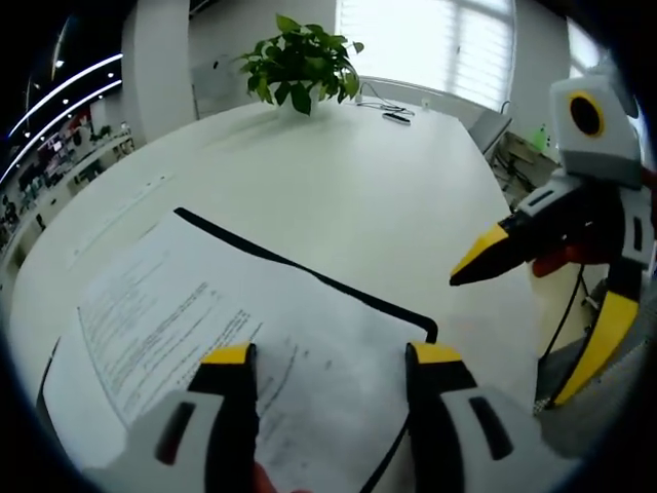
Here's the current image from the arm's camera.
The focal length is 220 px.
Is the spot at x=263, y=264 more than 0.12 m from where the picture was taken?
Yes
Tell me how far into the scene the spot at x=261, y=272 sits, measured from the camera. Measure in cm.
About 16.1 cm
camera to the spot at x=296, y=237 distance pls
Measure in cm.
About 20.4 cm
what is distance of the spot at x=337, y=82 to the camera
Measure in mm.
About 559 mm
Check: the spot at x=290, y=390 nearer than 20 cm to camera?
Yes
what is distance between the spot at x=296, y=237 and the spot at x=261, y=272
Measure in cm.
About 5.6 cm
